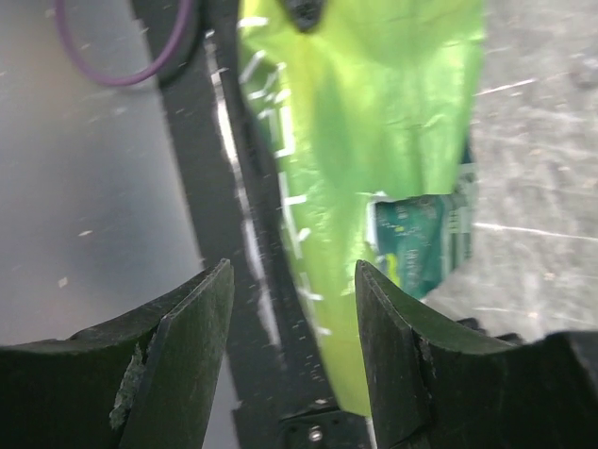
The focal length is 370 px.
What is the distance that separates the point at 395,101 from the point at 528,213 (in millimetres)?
215

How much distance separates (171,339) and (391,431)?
54 millimetres

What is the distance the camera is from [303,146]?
0.175m

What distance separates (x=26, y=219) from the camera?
14.23 inches

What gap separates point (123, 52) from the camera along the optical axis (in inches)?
13.57

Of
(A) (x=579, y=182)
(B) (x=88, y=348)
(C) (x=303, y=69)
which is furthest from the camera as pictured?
(A) (x=579, y=182)

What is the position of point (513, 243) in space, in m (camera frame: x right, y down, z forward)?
(0.195, 0.018, 0.332)

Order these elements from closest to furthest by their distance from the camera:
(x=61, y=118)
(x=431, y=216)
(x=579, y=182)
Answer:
(x=431, y=216)
(x=579, y=182)
(x=61, y=118)

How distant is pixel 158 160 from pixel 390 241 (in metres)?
0.246

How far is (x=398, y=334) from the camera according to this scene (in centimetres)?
7.9

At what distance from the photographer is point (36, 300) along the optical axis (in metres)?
0.366

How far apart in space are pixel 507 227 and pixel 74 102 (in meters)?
0.420

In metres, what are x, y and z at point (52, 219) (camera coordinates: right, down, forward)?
(-0.239, -0.005, 0.360)

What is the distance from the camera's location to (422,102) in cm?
19.3

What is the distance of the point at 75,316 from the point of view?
364 mm

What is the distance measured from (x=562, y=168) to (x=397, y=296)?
1.023ft

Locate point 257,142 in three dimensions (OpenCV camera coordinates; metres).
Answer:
(-0.038, -0.075, 0.342)

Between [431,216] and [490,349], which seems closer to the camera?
[490,349]

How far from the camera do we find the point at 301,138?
17.5cm

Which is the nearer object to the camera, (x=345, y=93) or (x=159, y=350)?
(x=159, y=350)

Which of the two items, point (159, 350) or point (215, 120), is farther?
point (215, 120)

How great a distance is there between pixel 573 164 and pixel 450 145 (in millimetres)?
212

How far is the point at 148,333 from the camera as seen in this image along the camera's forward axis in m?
0.078
